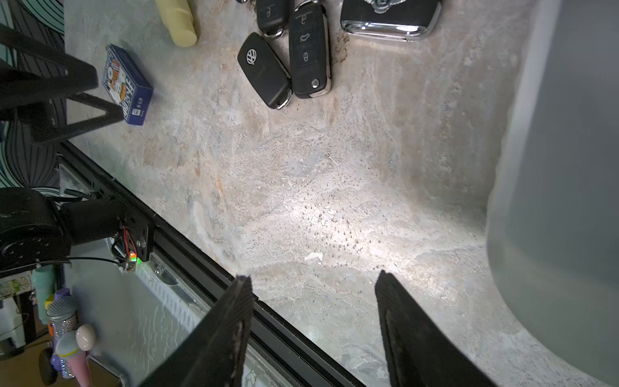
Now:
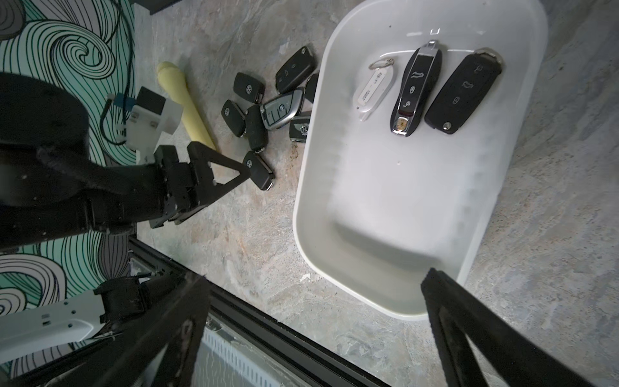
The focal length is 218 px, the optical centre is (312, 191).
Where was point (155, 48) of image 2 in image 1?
out of view
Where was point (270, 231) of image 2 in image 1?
[268, 176]
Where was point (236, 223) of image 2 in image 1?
[215, 150]
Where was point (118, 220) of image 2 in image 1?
moved
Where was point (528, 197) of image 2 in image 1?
out of view
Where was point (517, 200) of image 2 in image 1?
out of view
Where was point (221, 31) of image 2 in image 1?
out of view
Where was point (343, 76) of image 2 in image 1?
out of view
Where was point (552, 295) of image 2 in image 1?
out of view
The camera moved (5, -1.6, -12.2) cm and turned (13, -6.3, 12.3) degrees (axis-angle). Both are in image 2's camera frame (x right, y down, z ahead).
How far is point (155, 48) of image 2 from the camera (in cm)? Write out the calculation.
Match in image 1: out of view, so can't triangulate
Depth by eye ≈ 56.3 cm
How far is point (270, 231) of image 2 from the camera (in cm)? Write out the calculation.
Match in image 1: (268, 176)
Lens distortion: small
Without the rotation = (268, 176) rotated by (-13, 6.3, -12.3) degrees = (295, 232)
Parallax in x = 295 − 270 = 25 px
Pixels from centre = 295 − 312 = -17 px
Depth = (focal length × move right − pixels from centre × move ahead) ÷ parallax = (218 × 5 − (-17) × (-12.2)) ÷ 25 = (1090 − 207.4) ÷ 25 = 882.6 ÷ 25 = 35.3 cm
